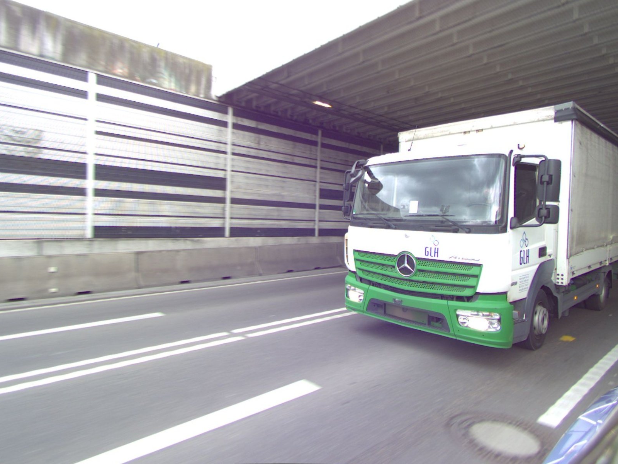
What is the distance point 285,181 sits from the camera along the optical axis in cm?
1362

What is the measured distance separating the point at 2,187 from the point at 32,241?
1.30m

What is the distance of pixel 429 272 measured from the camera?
484 centimetres

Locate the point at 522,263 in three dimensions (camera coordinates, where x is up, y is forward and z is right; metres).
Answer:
(-0.34, 4.45, 2.37)

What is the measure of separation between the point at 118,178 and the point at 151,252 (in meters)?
2.24

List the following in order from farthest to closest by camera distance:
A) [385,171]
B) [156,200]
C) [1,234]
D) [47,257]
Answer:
[156,200], [1,234], [47,257], [385,171]

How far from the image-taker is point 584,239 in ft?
18.0

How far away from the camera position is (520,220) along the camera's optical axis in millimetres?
5170

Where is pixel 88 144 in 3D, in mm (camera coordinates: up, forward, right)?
(2081, 9164, -5485)

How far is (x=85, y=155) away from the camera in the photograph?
9118 millimetres

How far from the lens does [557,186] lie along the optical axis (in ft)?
17.0

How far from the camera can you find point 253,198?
12688mm

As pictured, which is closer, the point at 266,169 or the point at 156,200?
the point at 156,200

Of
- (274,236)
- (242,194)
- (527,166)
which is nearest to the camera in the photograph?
(527,166)

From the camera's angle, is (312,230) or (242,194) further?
(312,230)

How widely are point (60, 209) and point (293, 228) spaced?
7.45 metres

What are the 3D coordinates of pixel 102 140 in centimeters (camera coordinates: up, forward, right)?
(222, 940, -526)

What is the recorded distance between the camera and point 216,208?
11.7 m

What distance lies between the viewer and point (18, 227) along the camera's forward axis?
826 centimetres

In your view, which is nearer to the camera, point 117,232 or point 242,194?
point 117,232

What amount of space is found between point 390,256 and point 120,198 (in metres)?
7.65

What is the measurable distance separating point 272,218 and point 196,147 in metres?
3.53

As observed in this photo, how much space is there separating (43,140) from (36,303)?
3.83m
